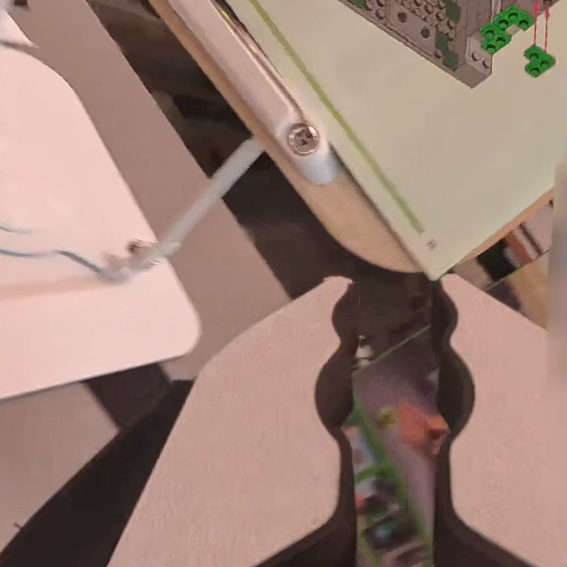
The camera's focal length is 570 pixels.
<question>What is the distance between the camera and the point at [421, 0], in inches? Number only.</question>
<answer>8.4</answer>
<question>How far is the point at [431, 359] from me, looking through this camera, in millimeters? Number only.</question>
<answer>318</answer>
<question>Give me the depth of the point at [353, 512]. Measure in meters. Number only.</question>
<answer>0.073</answer>
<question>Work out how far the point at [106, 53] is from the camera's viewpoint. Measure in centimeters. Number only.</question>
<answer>49.6</answer>
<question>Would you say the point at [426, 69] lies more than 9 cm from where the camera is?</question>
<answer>yes</answer>
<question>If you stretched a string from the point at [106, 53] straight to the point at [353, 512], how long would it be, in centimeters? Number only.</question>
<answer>49.0</answer>
